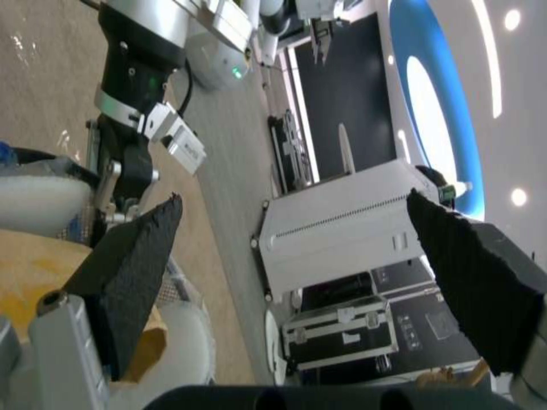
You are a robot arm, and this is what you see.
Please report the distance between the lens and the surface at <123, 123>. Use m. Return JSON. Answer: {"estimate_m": 0.23}
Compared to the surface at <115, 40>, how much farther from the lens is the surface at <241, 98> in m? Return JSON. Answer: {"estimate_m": 1.83}
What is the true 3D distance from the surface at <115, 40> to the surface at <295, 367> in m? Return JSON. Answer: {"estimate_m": 1.84}
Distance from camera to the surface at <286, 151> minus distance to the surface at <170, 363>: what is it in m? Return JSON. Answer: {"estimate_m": 2.74}
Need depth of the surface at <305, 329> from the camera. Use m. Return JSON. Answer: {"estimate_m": 1.82}
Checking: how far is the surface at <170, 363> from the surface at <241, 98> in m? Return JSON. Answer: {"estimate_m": 1.94}
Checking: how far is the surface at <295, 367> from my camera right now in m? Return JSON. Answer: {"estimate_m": 1.81}
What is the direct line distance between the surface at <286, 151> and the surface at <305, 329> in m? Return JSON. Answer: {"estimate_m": 1.58}
